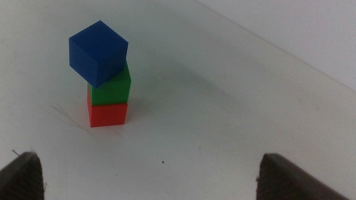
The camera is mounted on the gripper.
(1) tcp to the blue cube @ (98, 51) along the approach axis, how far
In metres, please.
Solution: 0.304 metres
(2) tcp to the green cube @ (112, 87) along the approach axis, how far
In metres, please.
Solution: 0.332 metres
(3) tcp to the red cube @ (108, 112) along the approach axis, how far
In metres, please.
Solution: 0.354 metres
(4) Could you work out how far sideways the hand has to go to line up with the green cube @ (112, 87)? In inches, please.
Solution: 1.2 inches left
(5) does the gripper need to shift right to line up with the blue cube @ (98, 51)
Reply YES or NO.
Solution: NO
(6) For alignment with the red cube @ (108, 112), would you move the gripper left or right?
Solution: Left
